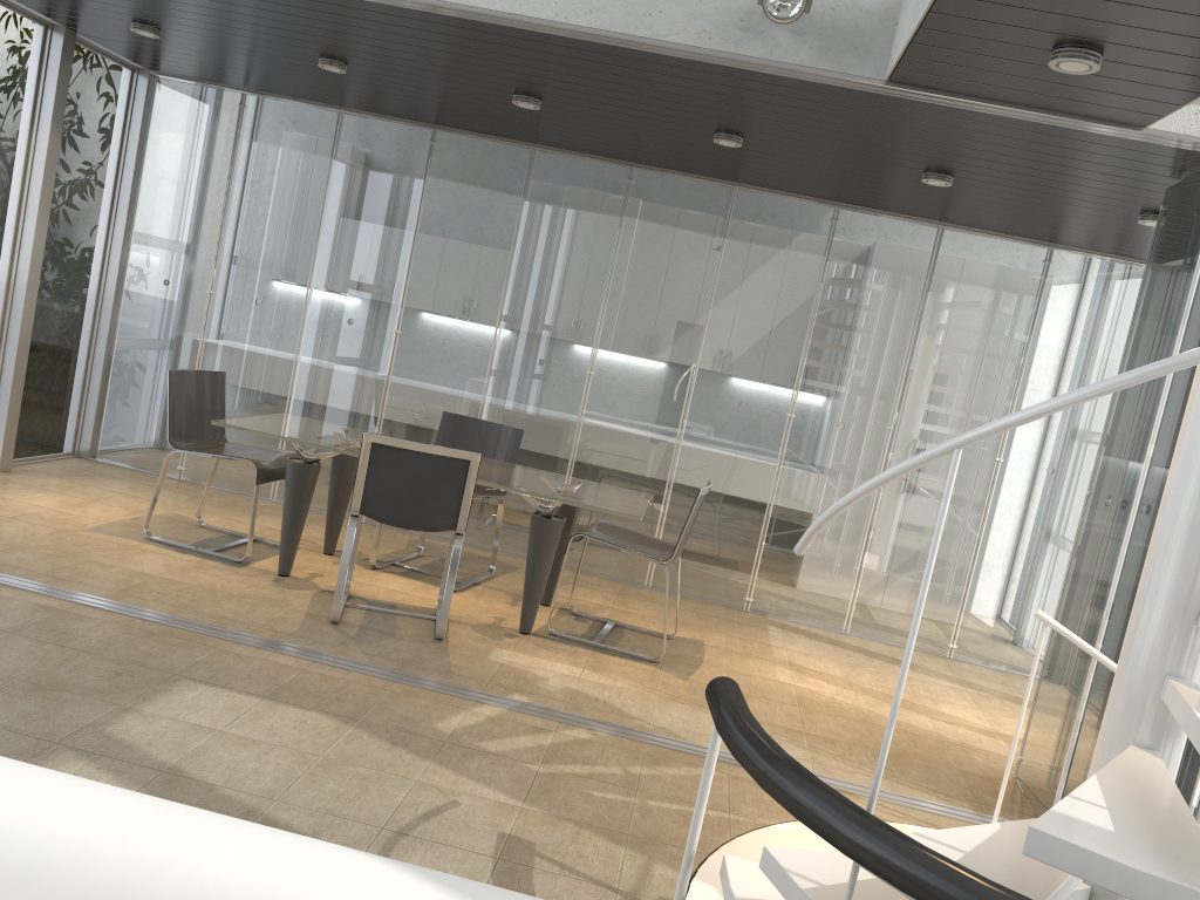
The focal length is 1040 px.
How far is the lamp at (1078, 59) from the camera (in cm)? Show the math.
Edge pixels: (1050, 57), (1100, 63)
True size ≈ 15.6 cm
Apparent size = √((1100 − 1050)² + (63 − 57)²) = 50 px
Distance = focal length × true size / apparent size = 1040 × 15.6 / 50 = 324.5 cm
